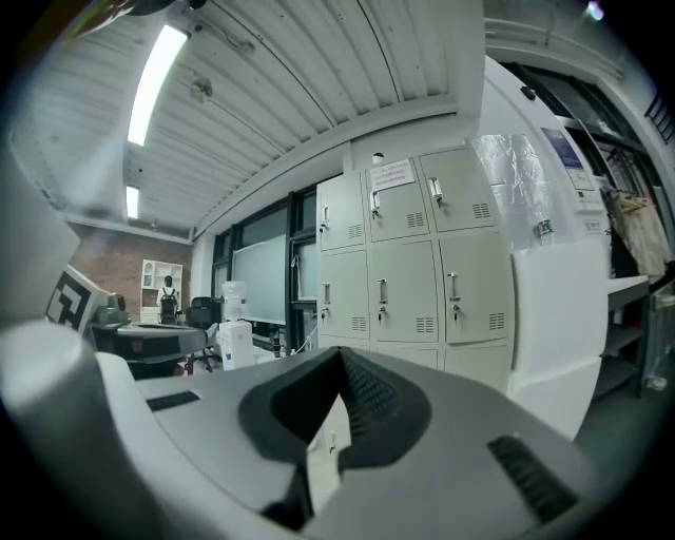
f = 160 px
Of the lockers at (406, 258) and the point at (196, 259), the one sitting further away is the point at (196, 259).
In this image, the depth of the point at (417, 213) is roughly 647 mm.
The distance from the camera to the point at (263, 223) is 2596 mm.
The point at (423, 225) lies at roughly 630 mm from the camera.
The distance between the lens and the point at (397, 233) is 684 mm.
